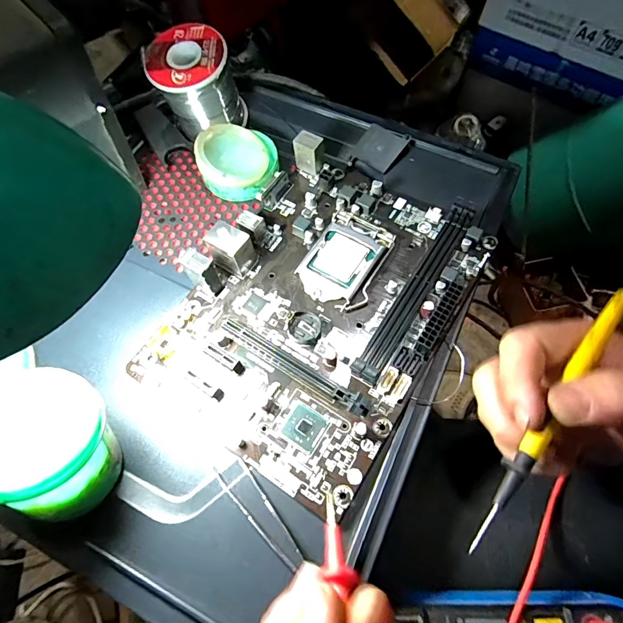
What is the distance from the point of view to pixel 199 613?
0.687 feet

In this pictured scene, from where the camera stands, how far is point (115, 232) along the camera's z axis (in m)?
0.14

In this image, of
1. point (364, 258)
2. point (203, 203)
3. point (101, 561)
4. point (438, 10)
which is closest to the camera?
point (101, 561)

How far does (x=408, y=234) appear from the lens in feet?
0.99

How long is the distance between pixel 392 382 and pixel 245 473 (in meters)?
0.10

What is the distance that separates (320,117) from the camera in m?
0.36

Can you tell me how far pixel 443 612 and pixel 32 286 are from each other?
262mm

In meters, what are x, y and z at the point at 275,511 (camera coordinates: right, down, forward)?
(-0.020, 0.112, 0.224)

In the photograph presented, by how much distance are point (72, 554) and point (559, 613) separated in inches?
10.99

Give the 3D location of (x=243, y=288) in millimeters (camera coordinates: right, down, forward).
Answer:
(-49, -17, 292)

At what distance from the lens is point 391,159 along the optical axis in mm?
332

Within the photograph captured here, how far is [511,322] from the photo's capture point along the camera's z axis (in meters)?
0.73

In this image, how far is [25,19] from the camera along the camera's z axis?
20.4 cm

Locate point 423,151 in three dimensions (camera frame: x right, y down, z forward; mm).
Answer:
(95, -136, 337)

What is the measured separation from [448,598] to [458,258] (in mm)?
217

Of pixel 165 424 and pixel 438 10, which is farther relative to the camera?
pixel 438 10

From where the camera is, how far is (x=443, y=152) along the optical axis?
13.20 inches

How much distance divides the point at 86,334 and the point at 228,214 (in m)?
0.14

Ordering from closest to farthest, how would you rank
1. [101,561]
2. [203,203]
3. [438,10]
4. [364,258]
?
[101,561] < [364,258] < [203,203] < [438,10]

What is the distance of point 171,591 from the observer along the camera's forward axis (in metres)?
0.21

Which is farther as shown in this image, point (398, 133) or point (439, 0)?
point (439, 0)

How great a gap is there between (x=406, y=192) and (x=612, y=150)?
14.80 inches
